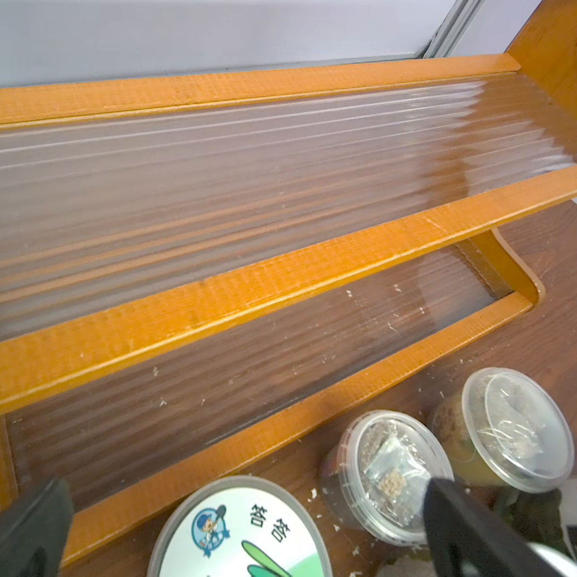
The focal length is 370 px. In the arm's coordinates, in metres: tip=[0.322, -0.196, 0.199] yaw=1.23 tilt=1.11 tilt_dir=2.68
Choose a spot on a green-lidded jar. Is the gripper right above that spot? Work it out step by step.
Green-lidded jar: pixel (244, 539)
Where the gripper would land: (195, 510)
Gap right in the image ≈ 0.023 m
Gap up in the image ≈ -0.011 m
Image right, in the arm's axes = (cos(yaw), sin(yaw)) = (cos(1.23), sin(1.23)) = (0.334, 0.942)
Image up, in the arm's axes = (-sin(yaw), cos(yaw)) = (-0.942, 0.334)
Move = gap right · image right + gap up · image up = 0.023 · (0.334, 0.942) + (-0.011) · (-0.942, 0.334) = (0.018, 0.018) m
New position = tip + move = (0.322, -0.196) + (0.018, 0.018) = (0.340, -0.178) m
Length of the move = √(0.018² + 0.018²) = 0.025 m
Lined up (within 0.02 m)? 0.025 ≥ 0.02, so no
